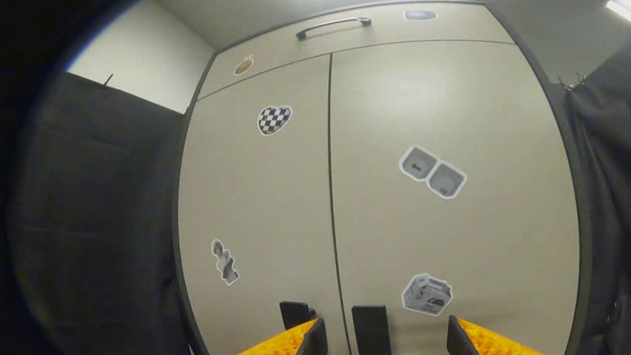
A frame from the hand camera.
(1) distance from camera to the point at (507, 282)? Use a full sentence.
Solution: In camera coordinates, the point at (507, 282) has a depth of 15.0 cm.
(2) Could you tell me how far apart the point at (537, 104) and the point at (416, 210) really are? Use a full sentence.
Solution: As the crow flies, the point at (537, 104) to the point at (416, 210) is 19.8 cm.
(3) Camera-to-point at (416, 210) range? Use a full sentence.
Solution: The point at (416, 210) lies at roughly 20.6 cm from the camera.
(4) From this vantage point, how far off is the point at (379, 157)? Use a full sentence.
Solution: The distance from the camera to the point at (379, 157) is 23.3 cm.
(5) how far away is the point at (513, 257) from the camera in this shot
Use a full sentence.
Solution: The point at (513, 257) is at a depth of 15.4 cm.
(6) How far from the camera would you say the point at (537, 104) is? Use a full sentence.
Solution: The estimated depth of the point at (537, 104) from the camera is 17.5 cm.
(7) how far between the point at (354, 210) and the point at (379, 157)
Use a full sentence.
Solution: The distance of the point at (354, 210) from the point at (379, 157) is about 6.3 cm.
(8) What's the distance to the point at (354, 210) from the camera position? Use a full sentence.
Solution: By my estimate, the point at (354, 210) is 23.0 cm from the camera.
